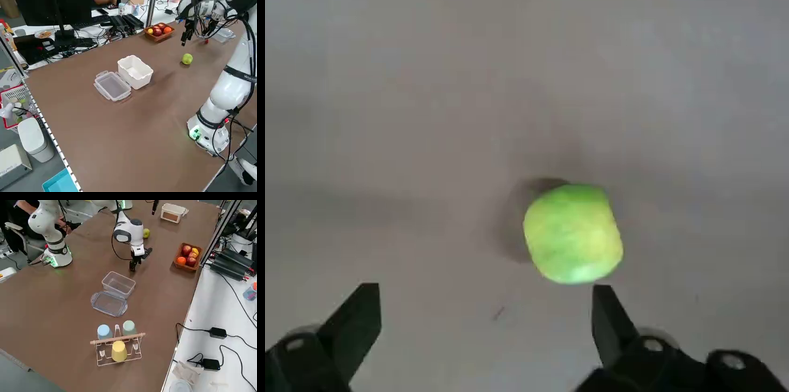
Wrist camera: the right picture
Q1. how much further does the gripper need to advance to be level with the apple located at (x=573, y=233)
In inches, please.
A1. 4

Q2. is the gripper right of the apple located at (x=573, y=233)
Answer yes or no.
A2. no

